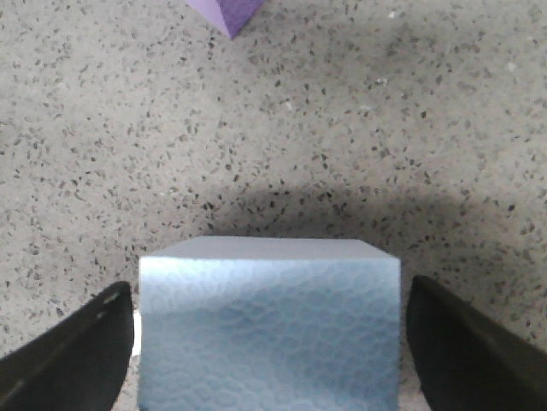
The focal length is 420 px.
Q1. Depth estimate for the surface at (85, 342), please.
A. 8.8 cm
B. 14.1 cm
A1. A. 8.8 cm

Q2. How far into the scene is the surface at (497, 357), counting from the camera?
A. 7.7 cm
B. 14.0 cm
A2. A. 7.7 cm

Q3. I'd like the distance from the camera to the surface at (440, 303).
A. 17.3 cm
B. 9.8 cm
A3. B. 9.8 cm

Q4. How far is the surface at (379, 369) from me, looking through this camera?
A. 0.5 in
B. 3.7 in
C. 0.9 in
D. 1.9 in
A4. B. 3.7 in

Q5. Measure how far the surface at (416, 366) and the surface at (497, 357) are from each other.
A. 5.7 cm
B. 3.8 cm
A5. B. 3.8 cm

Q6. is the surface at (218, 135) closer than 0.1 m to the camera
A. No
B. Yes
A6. A. No

